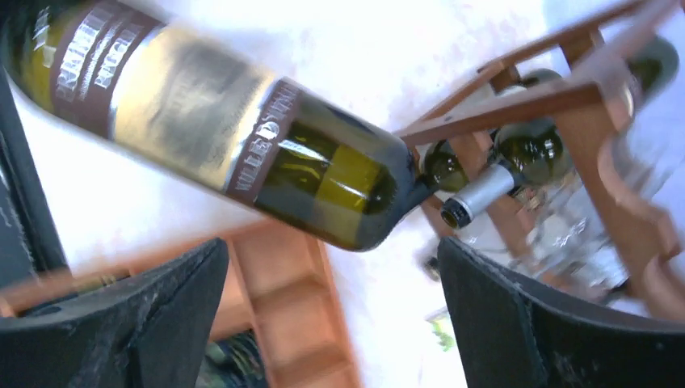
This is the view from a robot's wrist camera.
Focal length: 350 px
Prompt: Distance, please: fingertips to the brown label near x=103, y=36.
[A] 13.5 centimetres
[B] 28.2 centimetres
Response: A

Prompt: Is the bottle near x=119, y=70 to your left, gripper-wise?
[A] Yes
[B] No
Response: A

Prompt: From the fingertips, how far forward (along the gripper axis) is the bottle near x=119, y=70?
[A] 5.9 centimetres
[B] 18.2 centimetres
[C] 10.4 centimetres
[D] 3.4 centimetres
Response: A

